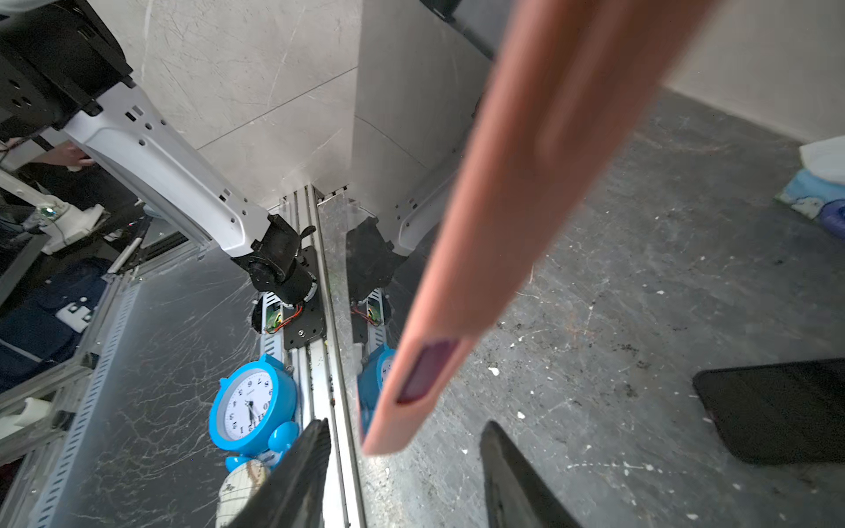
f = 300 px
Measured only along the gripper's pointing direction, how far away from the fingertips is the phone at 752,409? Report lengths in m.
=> around 0.120 m
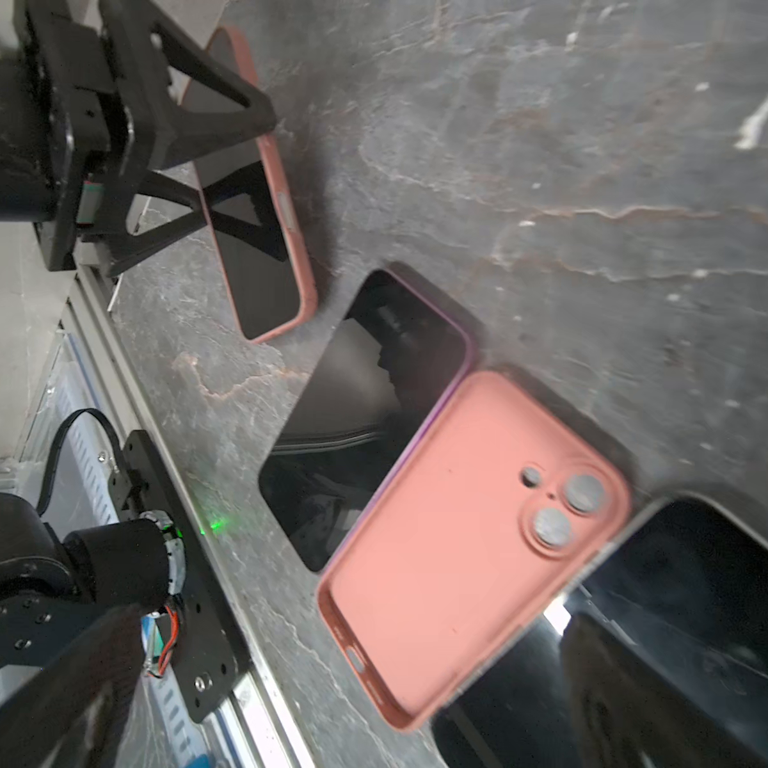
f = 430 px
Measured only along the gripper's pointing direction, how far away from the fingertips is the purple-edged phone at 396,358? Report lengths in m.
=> around 0.127 m
